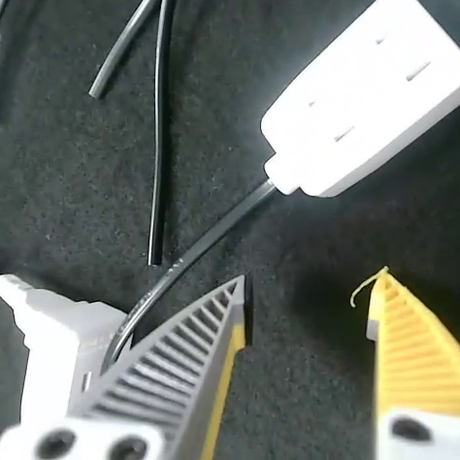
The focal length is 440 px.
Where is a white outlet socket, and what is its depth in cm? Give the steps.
Location: (370, 101)
Opposite edges: (271, 181), (443, 30)
Span in the image = √((443 − 271)² + (181 − 30)²) = 229 px
Actual span ≈ 6.4 cm
Depth = focal length × actual span ÷ span in the image = 440 × 6.4 ÷ 229 = 12.3 cm
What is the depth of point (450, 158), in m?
0.131
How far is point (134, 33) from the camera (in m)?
0.189
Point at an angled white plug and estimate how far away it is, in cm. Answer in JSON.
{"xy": [49, 323], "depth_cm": 18.0}
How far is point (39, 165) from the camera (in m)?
0.228
